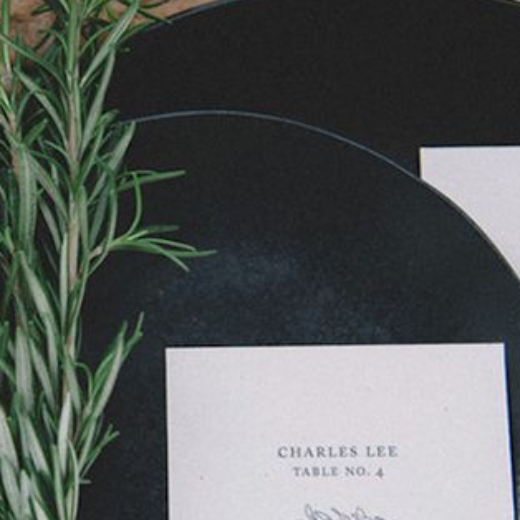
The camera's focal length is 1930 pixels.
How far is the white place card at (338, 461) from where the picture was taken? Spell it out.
four hundred twenty-six millimetres
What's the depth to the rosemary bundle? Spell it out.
four hundred two millimetres
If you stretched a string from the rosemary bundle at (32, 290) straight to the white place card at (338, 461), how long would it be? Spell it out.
eighty millimetres
